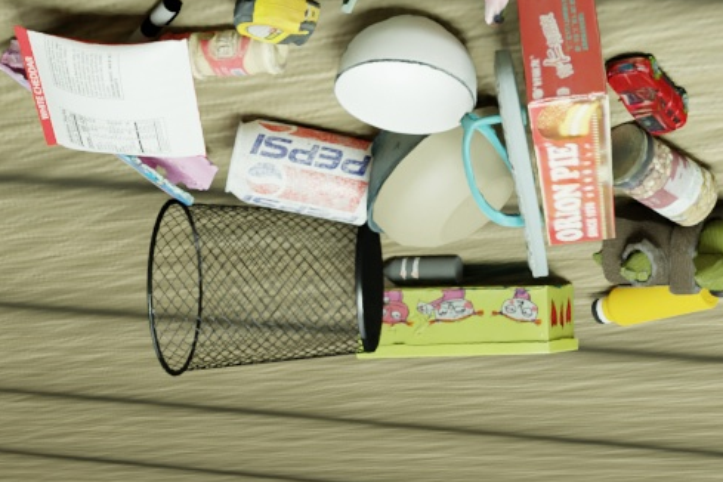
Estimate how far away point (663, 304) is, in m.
1.438
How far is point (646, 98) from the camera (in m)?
1.091
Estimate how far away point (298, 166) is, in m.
1.220
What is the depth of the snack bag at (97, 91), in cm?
113.3
